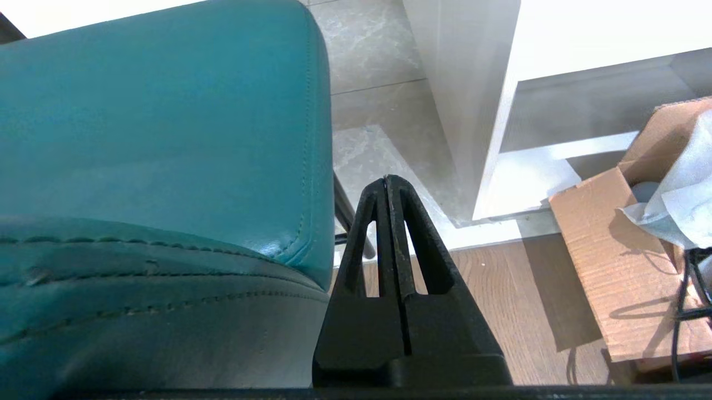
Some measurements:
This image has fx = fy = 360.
### So how far away from us is the surface at (x=647, y=350) in this picture in mm? Leave out the unit.
526

### closer to camera: the surface at (x=483, y=208) or the cardboard box at (x=617, y=267)?
cardboard box at (x=617, y=267)

### depth from camera for the surface at (x=690, y=40)
I need it in mm. Leave out the unit.
441

### Depth of the surface at (x=365, y=80) from the viewer in mm? Leave out the unit.
1213

